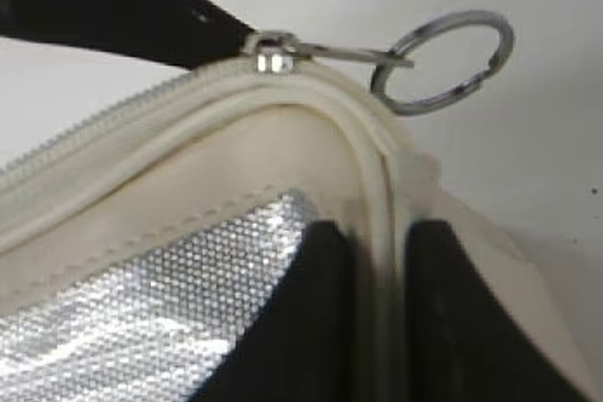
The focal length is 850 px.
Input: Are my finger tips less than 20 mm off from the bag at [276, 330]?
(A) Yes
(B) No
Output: B
